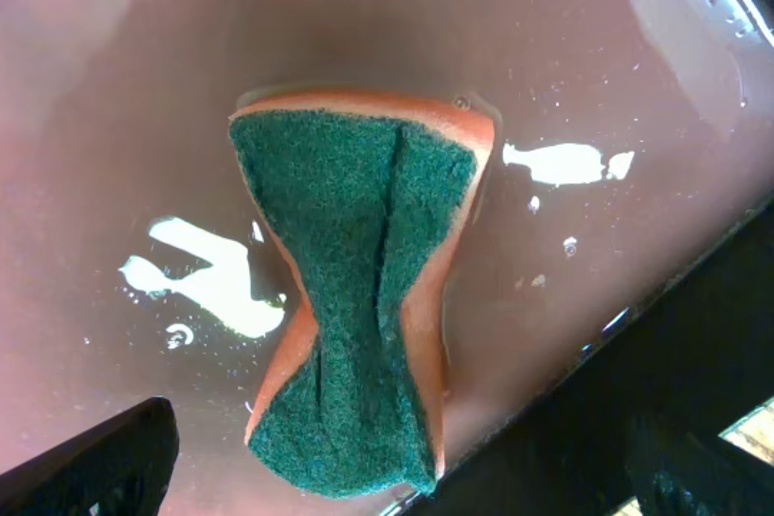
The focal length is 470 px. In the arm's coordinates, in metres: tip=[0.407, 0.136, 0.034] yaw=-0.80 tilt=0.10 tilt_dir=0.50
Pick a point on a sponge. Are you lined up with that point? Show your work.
Sponge: pixel (351, 287)
Spot straight below the gripper: (398, 389)
Error right in the image ≈ -0.009 m
Error up in the image ≈ 0.025 m
Image right, in the arm's axes = (cos(yaw), sin(yaw)) = (cos(-0.80), sin(-0.80)) = (0.697, -0.717)
Image up, in the arm's axes = (-sin(yaw), cos(yaw)) = (0.717, 0.697)
Move = error right × image right + error up × image up = -0.009 × (0.697, -0.717) + 0.025 × (0.717, 0.697) = (0.012, 0.024) m
Goal = tip + move = (0.407, 0.136) + (0.012, 0.024) = (0.419, 0.160) m
Distance to move = √(0.012² + 0.024²) = 0.027 m
Lined up (within 0.02 m)? 0.027 ≥ 0.02, so no
